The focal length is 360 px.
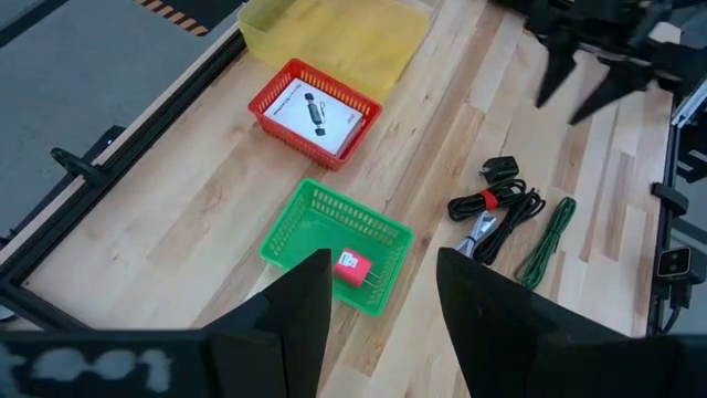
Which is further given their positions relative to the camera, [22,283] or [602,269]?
[602,269]

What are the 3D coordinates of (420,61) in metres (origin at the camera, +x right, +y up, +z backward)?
(0.114, 0.251, -0.633)

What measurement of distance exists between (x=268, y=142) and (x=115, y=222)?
0.724ft

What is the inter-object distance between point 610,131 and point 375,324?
1.808ft

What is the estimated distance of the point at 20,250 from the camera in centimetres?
39.4

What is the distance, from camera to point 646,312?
50.2cm

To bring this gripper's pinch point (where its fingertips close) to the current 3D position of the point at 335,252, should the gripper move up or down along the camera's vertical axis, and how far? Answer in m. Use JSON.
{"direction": "down", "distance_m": 0.046}

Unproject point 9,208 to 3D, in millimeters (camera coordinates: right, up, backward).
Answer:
(-1163, -19, -1188)

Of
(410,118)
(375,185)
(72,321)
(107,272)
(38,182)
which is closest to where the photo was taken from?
(72,321)

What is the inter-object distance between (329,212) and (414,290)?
15.0 centimetres

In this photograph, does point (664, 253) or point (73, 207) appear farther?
point (664, 253)

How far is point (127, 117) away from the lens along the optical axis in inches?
54.20

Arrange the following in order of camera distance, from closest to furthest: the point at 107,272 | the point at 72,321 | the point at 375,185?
the point at 72,321, the point at 107,272, the point at 375,185

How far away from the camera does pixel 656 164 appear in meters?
0.62

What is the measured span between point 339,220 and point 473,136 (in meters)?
0.27

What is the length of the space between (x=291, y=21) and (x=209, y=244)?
16.33 inches

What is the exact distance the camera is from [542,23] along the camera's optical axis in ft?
1.39

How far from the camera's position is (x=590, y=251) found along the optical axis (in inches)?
20.81

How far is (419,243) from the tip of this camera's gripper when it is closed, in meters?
0.39

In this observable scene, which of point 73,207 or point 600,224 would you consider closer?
point 73,207

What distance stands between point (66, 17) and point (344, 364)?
193.6cm

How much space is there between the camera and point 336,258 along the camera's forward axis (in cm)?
46.5

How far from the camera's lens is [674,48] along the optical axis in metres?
0.33

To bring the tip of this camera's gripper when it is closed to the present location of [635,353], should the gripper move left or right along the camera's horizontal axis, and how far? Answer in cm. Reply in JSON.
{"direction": "right", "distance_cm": 2.2}

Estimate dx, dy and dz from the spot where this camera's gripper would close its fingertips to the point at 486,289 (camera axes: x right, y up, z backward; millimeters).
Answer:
(18, 0, 33)

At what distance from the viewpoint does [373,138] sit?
21.66 inches

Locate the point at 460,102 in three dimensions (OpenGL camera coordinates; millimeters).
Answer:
(177, 171, -608)
